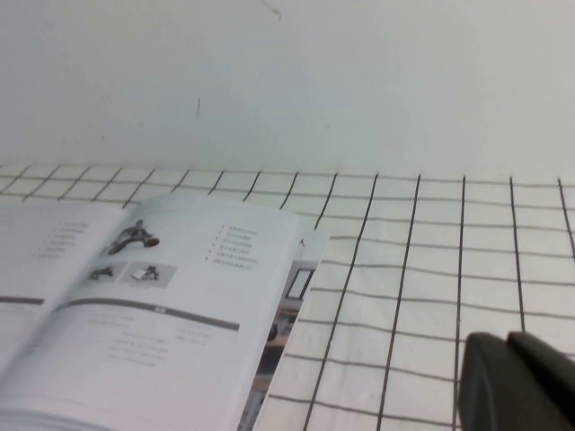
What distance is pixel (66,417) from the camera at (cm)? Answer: about 37 cm
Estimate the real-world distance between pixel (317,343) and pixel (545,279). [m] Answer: about 0.21 m
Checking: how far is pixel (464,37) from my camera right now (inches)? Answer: about 21 in
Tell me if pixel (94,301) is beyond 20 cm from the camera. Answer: yes
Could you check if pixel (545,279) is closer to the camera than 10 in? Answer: no
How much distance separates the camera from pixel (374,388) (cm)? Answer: about 40 cm
